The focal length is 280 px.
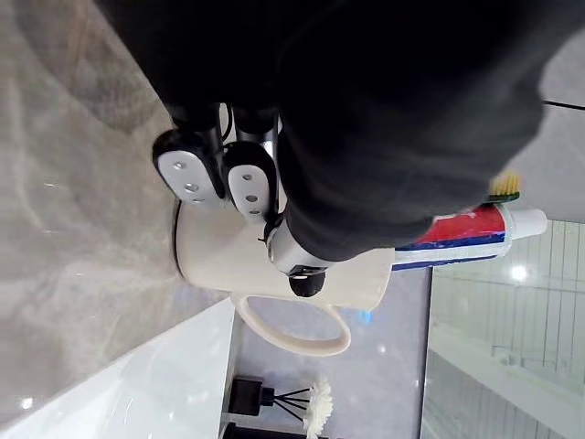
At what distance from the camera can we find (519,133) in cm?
6.0

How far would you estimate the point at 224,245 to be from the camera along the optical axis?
15.1cm

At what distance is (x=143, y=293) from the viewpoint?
117 mm

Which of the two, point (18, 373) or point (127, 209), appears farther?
point (127, 209)

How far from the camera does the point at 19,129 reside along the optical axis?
0.069 m

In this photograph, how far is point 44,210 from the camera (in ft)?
0.242

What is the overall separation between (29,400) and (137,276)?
50mm

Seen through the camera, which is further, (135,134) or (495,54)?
(135,134)

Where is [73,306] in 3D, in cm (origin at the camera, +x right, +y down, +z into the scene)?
(-7.3, 2.5, 8.7)

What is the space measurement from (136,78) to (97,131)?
0.046m

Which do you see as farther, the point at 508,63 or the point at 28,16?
the point at 28,16

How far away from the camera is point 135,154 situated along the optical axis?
0.119m

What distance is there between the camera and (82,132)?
89 millimetres

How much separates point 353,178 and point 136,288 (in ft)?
0.331

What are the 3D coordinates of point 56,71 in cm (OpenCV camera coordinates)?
(-8.1, -5.2, 8.9)

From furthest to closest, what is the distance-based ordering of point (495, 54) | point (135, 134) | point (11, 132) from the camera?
point (135, 134) → point (11, 132) → point (495, 54)

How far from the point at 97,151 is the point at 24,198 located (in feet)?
0.104

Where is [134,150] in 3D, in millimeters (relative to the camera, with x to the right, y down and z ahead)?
(-72, -34, 119)

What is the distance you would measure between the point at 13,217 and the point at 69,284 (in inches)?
1.07

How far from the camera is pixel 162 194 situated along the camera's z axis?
0.139m

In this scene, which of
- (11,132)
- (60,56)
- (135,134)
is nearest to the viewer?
(11,132)

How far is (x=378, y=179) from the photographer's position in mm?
68
